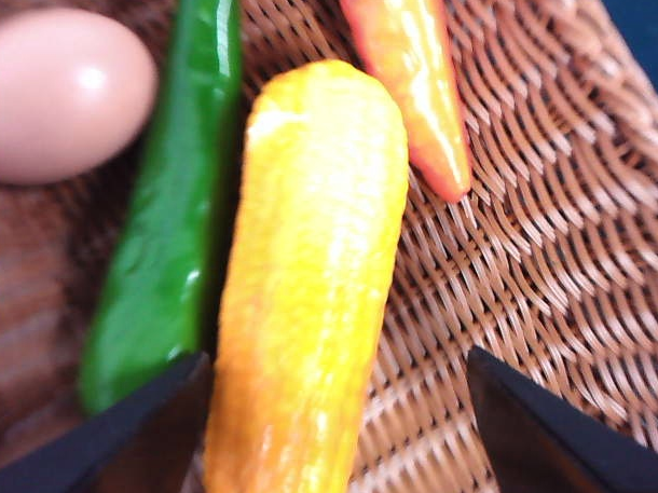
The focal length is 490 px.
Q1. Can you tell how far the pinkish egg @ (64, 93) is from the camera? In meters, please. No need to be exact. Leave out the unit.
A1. 0.14

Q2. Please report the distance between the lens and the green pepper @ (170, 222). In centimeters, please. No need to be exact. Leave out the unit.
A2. 13

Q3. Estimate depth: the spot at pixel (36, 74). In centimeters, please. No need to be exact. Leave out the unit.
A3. 13

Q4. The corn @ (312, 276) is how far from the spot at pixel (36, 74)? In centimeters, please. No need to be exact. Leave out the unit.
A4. 9

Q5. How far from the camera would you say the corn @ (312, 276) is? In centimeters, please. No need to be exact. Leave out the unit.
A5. 12

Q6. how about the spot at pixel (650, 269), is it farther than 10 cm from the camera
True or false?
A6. True.

